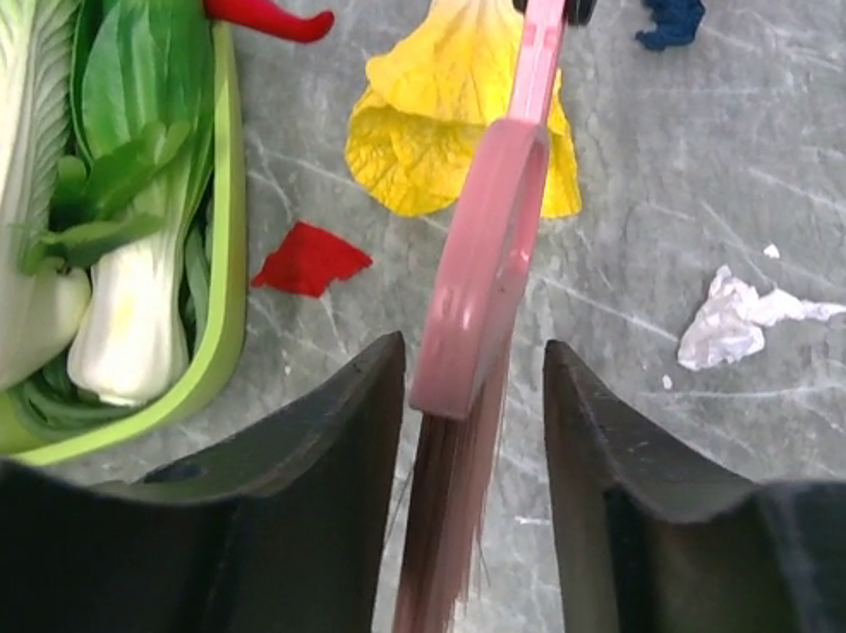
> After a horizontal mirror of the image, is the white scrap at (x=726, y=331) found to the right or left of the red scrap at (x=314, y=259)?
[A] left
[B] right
[A] left
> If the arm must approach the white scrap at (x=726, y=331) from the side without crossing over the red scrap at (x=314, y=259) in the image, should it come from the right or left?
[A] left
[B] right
[B] right
